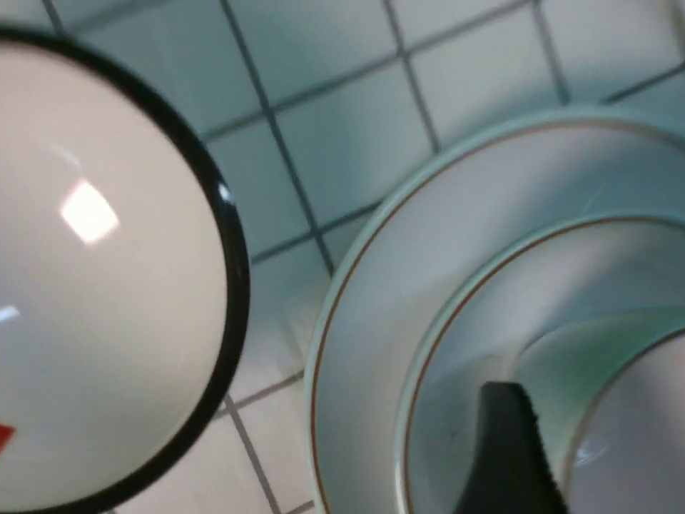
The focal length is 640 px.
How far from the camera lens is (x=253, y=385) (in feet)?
0.67

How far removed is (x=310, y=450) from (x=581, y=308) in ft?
0.31

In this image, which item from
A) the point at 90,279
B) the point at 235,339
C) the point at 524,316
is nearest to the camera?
the point at 235,339

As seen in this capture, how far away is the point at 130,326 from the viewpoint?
6.88 inches

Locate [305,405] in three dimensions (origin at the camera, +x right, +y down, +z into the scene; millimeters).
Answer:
(-11, 43, 186)

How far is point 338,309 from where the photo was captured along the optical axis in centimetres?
18.6

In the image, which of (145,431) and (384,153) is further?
(384,153)

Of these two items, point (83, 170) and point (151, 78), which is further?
point (151, 78)

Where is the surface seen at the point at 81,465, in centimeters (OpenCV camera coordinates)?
(-6.2, 5.0, 15.7)

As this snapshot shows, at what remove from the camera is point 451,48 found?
0.651 ft

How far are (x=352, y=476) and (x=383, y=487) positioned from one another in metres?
0.01

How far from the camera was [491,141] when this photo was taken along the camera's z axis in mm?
184

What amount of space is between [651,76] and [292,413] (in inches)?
6.28

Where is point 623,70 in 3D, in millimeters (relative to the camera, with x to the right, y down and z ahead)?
(91, -61, 205)

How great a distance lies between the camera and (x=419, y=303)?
19.0 cm

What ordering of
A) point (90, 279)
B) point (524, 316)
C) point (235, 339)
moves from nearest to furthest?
point (235, 339), point (90, 279), point (524, 316)

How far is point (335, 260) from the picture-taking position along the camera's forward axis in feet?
0.66

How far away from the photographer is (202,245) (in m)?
0.15

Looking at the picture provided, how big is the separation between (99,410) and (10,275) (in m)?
0.04

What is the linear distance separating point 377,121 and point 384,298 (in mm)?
55

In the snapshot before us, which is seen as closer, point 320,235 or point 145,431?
point 145,431

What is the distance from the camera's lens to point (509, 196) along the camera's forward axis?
195 millimetres

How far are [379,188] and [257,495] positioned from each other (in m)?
0.10
